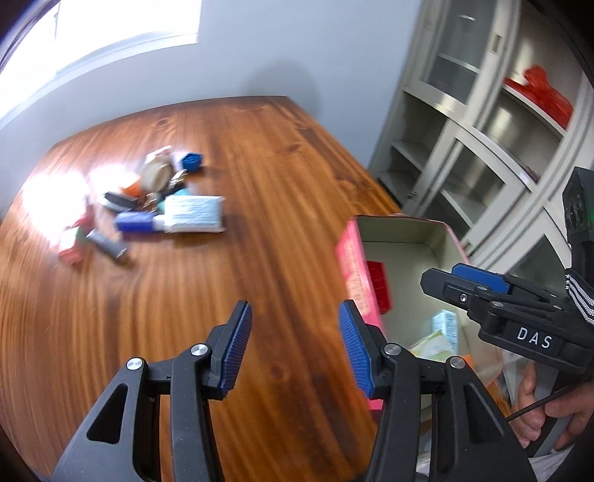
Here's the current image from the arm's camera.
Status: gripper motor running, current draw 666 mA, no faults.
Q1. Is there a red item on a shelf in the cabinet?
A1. Yes, there is.

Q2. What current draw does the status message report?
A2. 666 mA

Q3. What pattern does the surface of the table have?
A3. It has a streaky brown wood grain.

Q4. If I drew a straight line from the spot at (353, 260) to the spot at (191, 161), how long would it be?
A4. They're about 12.3 inches apart.

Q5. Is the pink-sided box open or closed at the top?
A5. The box is open at the top, so its inside can be seen.

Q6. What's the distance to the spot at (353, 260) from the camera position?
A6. About 9.9 inches from the camera.

